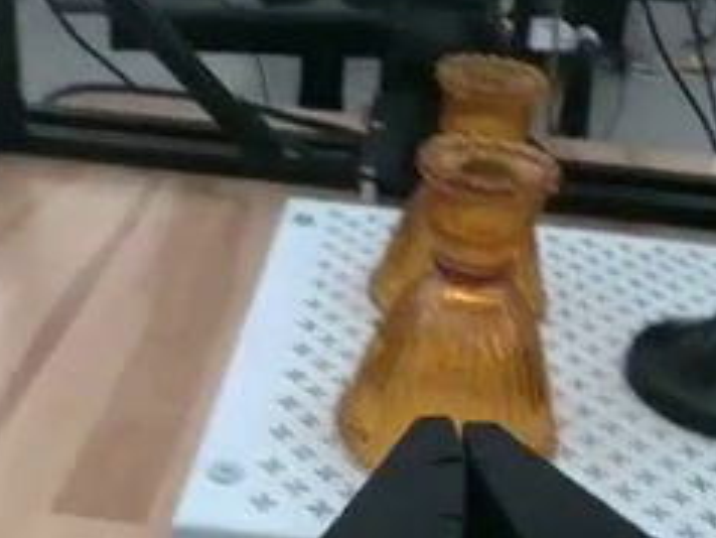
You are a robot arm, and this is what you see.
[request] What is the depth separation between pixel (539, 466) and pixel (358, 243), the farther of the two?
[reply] 0.320m.
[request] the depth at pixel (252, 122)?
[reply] 0.777m.
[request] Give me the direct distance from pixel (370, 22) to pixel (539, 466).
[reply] 1.005m.
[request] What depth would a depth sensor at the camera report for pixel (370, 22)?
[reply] 1.056m.
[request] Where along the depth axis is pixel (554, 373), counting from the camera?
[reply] 0.338m.
